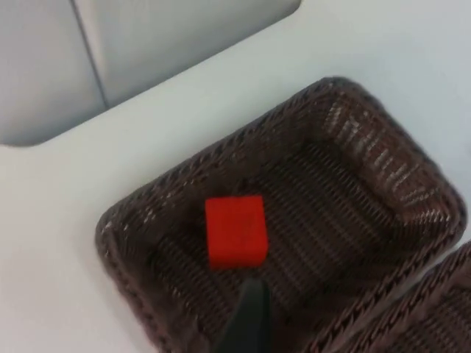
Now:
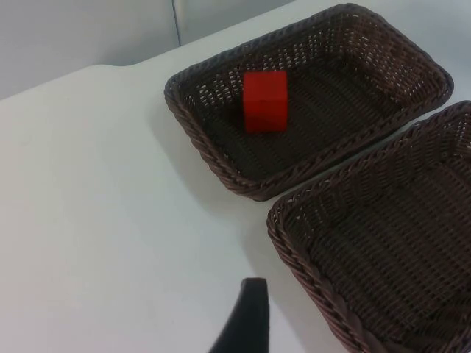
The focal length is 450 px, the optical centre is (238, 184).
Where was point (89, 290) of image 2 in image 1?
out of view
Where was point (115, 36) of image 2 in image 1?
[9, 111]
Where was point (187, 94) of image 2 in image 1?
[127, 236]
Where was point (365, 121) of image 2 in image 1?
[355, 240]
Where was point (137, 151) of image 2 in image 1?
[62, 297]
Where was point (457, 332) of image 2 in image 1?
out of view
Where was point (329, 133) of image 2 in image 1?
[313, 262]
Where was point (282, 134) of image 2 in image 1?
[256, 266]
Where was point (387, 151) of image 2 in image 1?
[394, 323]
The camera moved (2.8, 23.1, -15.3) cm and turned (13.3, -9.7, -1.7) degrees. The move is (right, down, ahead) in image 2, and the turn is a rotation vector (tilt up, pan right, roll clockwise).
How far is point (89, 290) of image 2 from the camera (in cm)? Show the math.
In image 1: out of view, so can't triangulate
Depth ≈ 45.3 cm
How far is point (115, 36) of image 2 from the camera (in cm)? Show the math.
In image 1: (9, 111)
Lens distortion: small
Without the rotation = (9, 111) rotated by (-13.3, 9.7, 1.7) degrees = (101, 213)
Shift in y = 213 - 36 = 177 px
Pixels from centre = 213 - 184 = 29 px
Depth = (focal length · move down - pixels from centre · move ahead) / shift = (450 · 23.1 - 29 · (-15.3)) / 177 = (10395 - (-443.7)) / 177 = 10838.7 / 177 = 61.2 cm
